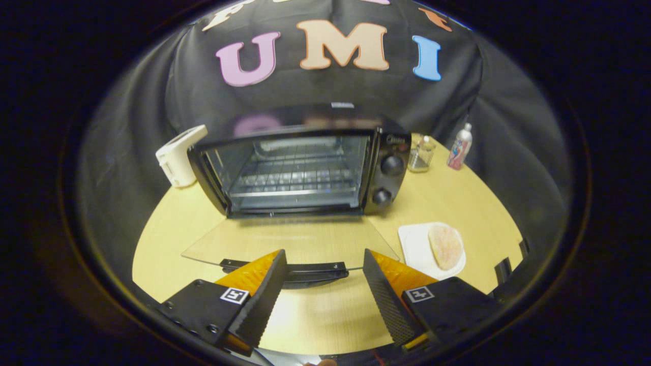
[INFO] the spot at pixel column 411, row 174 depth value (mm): 442
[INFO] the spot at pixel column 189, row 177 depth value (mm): 381
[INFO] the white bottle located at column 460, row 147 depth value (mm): 409
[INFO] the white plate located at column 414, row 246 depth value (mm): 251
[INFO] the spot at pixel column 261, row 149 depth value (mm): 410
